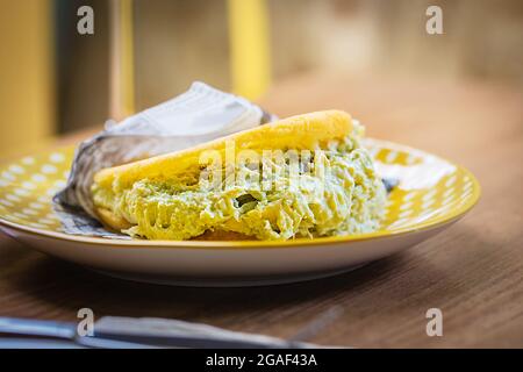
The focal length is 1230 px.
the folded napkin at (149, 142) distance to camera: 58 centimetres
further back: the surface at (83, 187) or the surface at (356, 250): the surface at (83, 187)
the corn flour arepa at (250, 185) camera range: 50 centimetres
the folded napkin at (149, 142)–the corn flour arepa at (250, 185) distance: 9 centimetres
spatial distance the surface at (262, 306) to the surface at (356, 250): 4 centimetres
camera range to the surface at (264, 144): 52 centimetres
